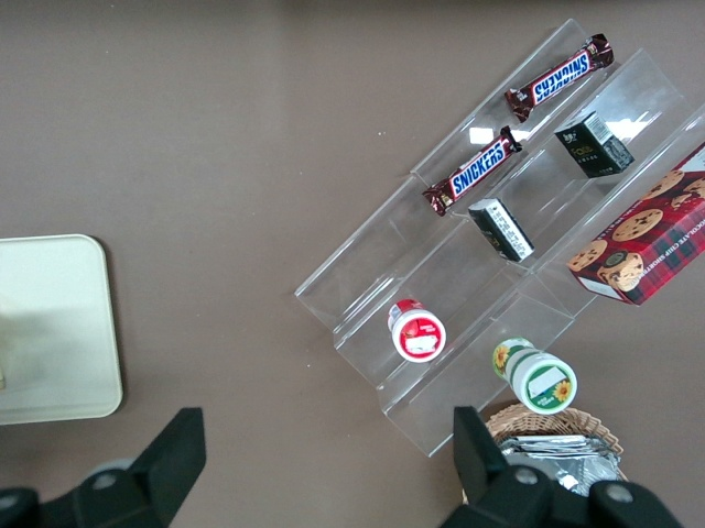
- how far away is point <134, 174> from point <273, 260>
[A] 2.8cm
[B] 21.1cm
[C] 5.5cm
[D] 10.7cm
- B
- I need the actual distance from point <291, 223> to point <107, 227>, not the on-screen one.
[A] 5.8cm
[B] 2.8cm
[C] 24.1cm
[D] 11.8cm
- C
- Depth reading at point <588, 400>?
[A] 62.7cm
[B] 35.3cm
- A
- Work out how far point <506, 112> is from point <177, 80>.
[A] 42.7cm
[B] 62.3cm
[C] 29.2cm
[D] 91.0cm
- A
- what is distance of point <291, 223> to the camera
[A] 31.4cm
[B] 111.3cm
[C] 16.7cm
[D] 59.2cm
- D
